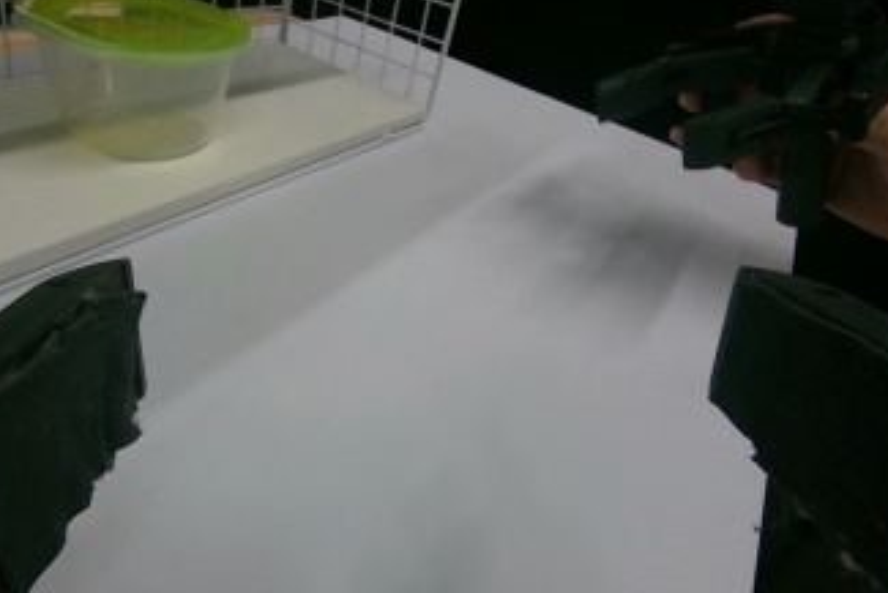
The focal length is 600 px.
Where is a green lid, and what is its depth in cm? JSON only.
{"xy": [170, 20], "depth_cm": 32.2}
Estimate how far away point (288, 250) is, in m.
0.29
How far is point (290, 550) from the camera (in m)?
0.17
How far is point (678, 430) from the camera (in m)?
0.25
